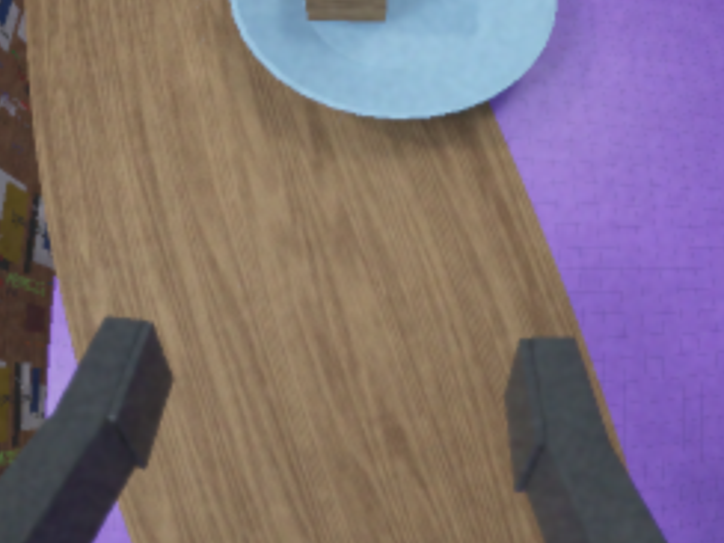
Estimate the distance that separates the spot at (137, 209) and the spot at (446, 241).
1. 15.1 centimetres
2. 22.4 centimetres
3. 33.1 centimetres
1
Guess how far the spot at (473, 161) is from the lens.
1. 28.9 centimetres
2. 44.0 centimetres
1
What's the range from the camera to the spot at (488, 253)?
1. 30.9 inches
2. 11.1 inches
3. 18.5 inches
2
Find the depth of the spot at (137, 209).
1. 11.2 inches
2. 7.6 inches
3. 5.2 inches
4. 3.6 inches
1
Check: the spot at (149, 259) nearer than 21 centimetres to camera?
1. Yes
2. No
2
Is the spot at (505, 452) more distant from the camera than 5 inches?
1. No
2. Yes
2
